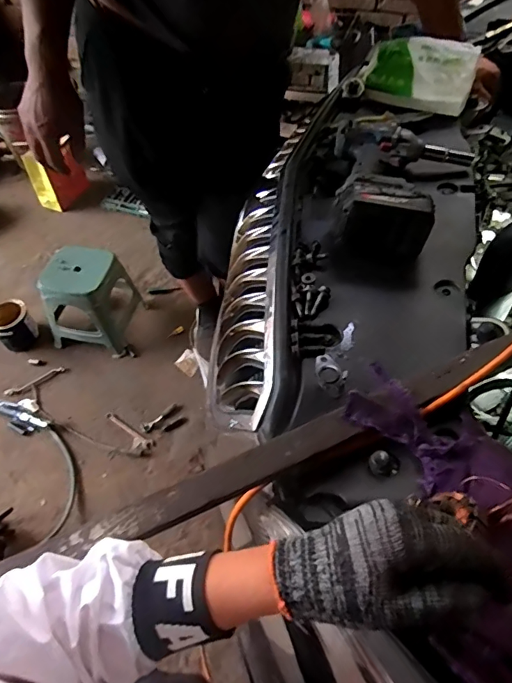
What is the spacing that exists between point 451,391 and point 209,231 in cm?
83.5

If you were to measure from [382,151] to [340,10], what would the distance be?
6.217 ft

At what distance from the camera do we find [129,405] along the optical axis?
5.863 ft

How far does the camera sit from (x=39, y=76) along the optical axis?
0.716m

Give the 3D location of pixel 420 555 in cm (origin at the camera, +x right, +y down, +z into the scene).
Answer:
(10.2, 13.2, 28.7)

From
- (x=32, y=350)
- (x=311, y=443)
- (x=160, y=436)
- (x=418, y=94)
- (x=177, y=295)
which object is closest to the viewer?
(x=311, y=443)

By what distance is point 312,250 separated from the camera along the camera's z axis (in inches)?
23.92

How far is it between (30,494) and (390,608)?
5.126ft

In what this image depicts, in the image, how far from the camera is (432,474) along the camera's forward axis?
435 mm

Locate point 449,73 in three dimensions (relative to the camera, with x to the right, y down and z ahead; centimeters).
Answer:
(32.5, -45.0, 77.9)

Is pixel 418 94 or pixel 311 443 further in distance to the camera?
pixel 418 94

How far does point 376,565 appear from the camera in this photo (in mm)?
290

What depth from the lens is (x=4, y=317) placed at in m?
1.839

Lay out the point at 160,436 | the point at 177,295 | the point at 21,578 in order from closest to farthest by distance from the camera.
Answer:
the point at 21,578
the point at 160,436
the point at 177,295

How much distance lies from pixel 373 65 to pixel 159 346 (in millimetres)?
1349

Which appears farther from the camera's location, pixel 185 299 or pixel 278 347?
pixel 185 299

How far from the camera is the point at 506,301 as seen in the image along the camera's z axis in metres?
0.663

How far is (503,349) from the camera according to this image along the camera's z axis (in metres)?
0.487

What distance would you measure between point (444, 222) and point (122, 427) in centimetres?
134.8

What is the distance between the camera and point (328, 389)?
1.652 feet

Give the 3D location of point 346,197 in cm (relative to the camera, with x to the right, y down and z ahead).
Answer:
(11.2, -17.8, 57.4)

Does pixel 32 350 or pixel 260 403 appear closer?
pixel 260 403

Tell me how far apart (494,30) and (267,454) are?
1.078 meters
